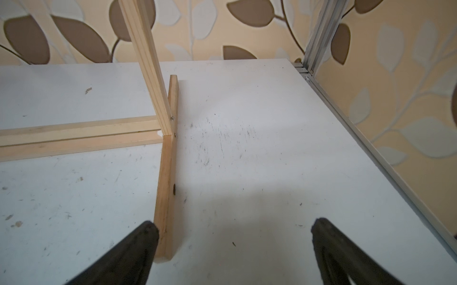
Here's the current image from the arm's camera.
I need the approach-axis distance from the fingertips to the stem at pixel (286, 21). (in m)

0.370 metres

Estimate the sideways and vertical offset of the stem at pixel (286, 21) from the gripper's line of sight. (in m)

0.118 metres to the right, 0.150 metres up

